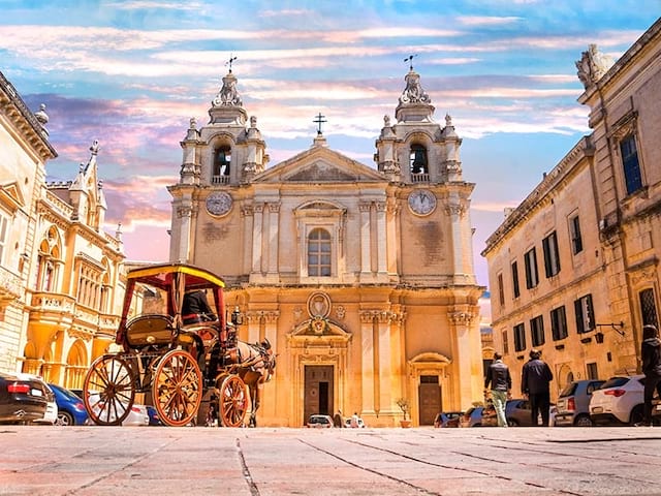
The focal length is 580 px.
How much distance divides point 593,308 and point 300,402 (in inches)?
539

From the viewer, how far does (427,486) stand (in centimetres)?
251

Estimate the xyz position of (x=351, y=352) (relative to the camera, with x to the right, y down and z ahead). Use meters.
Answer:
(1.01, 5.01, 27.56)

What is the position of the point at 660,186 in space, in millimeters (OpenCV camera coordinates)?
(8801, -1639, 15391)

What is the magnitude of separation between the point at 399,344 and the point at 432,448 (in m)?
23.3

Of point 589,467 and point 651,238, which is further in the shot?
point 651,238

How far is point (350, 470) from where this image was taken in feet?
10.3

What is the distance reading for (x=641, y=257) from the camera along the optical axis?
16.1m

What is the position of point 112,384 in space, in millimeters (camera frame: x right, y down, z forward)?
(-3383, 2119, 8938)

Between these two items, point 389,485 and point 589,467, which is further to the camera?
point 589,467

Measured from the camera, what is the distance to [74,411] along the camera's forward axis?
47.8 ft

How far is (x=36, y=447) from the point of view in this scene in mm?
4582

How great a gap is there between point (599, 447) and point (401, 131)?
2776 centimetres

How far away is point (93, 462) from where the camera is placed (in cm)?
353

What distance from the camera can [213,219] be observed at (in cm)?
3017

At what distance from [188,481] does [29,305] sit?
22094 mm

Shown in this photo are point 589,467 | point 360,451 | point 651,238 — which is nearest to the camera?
point 589,467

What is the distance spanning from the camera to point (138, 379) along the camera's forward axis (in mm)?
8695

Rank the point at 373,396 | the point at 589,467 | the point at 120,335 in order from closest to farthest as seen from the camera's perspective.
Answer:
the point at 589,467
the point at 120,335
the point at 373,396

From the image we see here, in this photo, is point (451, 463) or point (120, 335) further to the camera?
point (120, 335)

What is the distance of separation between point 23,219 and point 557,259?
20733mm

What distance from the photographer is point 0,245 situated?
1969cm

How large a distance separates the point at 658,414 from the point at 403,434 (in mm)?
6974
